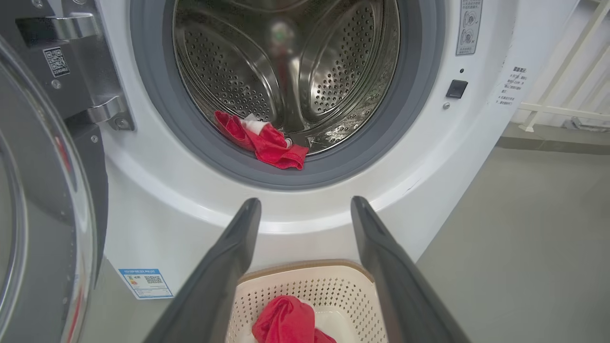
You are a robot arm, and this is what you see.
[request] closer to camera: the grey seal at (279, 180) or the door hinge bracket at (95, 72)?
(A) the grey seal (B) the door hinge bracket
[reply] (B)
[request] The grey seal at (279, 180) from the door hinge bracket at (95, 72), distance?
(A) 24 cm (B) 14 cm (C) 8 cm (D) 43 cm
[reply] (A)
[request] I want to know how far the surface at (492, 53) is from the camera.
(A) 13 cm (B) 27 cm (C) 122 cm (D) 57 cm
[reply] (B)
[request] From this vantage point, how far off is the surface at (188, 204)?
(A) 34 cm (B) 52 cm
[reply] (A)
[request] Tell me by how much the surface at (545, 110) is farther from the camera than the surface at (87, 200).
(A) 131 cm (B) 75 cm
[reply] (A)
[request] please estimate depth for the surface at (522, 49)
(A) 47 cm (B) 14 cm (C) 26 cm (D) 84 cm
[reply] (C)
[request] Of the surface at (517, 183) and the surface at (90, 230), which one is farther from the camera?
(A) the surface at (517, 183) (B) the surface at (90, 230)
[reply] (A)
